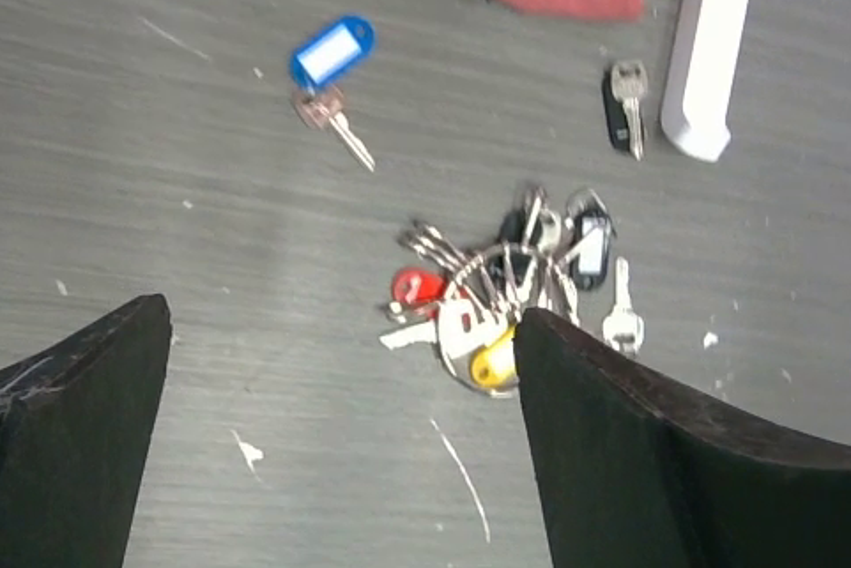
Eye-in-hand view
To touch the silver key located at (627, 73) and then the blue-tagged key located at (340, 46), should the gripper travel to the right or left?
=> left
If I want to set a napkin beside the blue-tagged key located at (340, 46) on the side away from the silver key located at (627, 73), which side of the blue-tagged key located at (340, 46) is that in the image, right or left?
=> left
